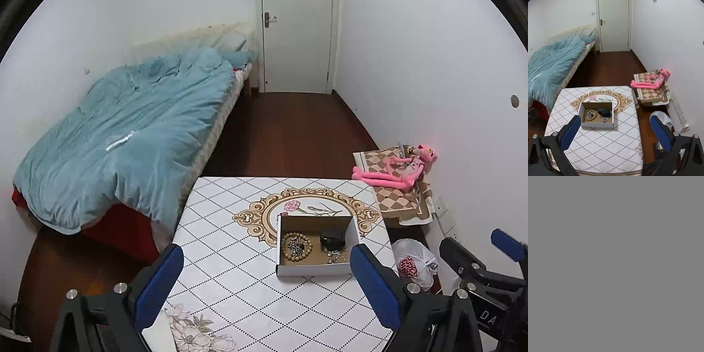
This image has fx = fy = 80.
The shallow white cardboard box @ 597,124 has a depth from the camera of 36.1 centimetres.
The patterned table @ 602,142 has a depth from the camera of 33.8 centimetres.
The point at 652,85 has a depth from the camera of 92.1 centimetres.
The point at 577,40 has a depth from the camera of 134.7 centimetres.
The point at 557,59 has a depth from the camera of 80.3 centimetres.
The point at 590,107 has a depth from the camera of 45.9 centimetres.
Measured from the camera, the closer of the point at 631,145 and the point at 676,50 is the point at 631,145.
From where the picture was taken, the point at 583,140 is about 33.6 centimetres away.
